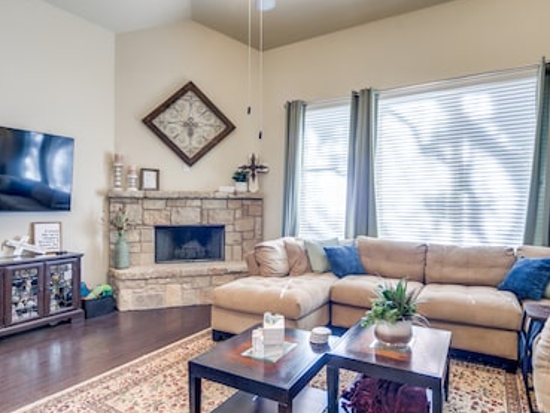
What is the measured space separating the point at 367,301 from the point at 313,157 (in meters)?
2.20

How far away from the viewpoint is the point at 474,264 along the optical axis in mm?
3085

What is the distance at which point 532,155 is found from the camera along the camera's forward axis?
3078mm

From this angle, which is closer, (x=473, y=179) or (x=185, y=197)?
(x=473, y=179)

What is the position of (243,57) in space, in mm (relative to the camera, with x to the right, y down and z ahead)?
(-398, -2112, 5078)

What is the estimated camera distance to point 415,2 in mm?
3678

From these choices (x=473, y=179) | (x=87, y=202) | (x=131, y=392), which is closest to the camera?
(x=131, y=392)

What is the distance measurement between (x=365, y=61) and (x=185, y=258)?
3422mm

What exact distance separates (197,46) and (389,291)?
167 inches

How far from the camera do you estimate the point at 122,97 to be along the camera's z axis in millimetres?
4515

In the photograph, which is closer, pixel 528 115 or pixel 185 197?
pixel 528 115

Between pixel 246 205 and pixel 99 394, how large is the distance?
3012 mm

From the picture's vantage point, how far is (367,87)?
413cm

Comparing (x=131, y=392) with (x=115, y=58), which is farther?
(x=115, y=58)

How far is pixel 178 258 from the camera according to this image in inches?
191

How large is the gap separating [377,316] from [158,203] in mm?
3458

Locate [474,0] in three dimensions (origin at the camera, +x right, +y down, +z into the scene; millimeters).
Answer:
(2106, -2147, 3470)

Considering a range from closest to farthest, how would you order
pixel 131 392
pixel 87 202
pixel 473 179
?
pixel 131 392, pixel 473 179, pixel 87 202

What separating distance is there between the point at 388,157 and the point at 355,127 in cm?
54

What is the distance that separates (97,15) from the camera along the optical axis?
13.6 feet

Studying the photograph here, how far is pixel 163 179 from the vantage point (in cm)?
472

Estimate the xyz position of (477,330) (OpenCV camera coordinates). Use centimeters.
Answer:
(157, 95, 254)

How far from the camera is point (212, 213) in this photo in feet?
15.9
